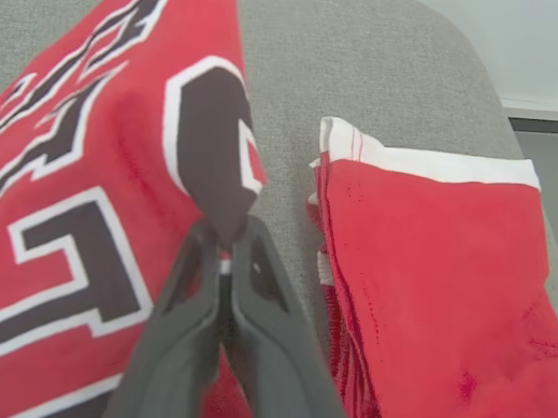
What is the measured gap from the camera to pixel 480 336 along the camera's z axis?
0.803 feet

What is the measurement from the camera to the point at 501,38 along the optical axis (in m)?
0.658

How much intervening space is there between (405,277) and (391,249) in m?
0.014

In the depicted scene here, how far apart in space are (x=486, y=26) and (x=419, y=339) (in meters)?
0.529

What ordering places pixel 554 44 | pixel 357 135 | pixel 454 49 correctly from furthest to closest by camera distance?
pixel 554 44 > pixel 454 49 > pixel 357 135

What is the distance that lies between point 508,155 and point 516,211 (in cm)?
10.1

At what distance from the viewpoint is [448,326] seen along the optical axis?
0.235 metres

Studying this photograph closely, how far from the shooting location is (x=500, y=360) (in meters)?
0.244

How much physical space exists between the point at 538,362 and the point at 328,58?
0.220 metres

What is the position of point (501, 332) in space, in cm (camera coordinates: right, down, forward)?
(10.5, 5.9, 25.4)

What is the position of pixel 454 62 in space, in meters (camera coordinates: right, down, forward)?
(0.131, -0.110, 0.404)

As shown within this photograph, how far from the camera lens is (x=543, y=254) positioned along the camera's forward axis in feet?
0.927

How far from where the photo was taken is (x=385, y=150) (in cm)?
26.3

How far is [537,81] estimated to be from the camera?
2.432 ft

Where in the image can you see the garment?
(20, 255)

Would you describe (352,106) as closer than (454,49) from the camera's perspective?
Yes

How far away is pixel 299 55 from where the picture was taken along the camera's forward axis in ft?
1.138
